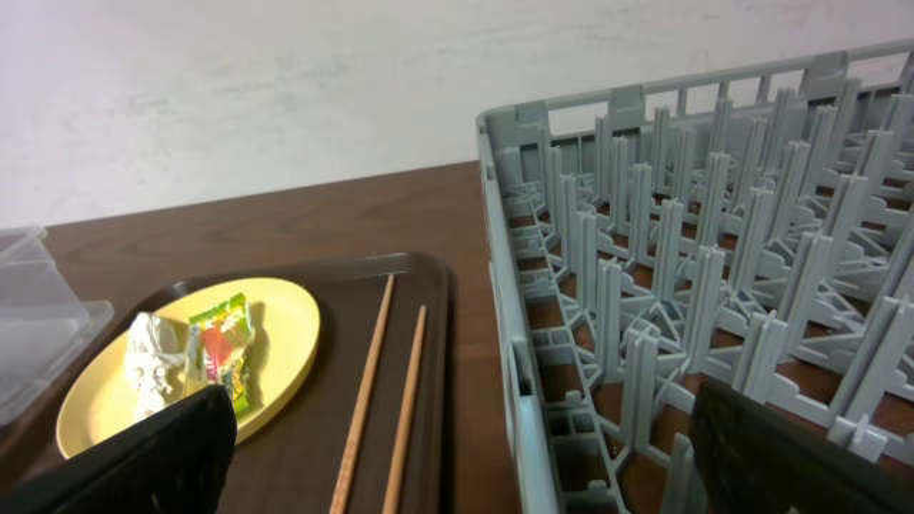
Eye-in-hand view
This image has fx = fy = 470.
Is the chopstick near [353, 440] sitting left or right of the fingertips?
left
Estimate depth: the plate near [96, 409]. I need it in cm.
33.1 cm
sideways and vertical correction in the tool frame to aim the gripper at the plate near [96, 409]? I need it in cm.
left by 25.9 cm, down by 16.8 cm
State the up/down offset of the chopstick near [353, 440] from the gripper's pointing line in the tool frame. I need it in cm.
down by 14.7 cm
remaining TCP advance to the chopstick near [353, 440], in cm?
13.5 cm
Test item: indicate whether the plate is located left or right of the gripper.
left
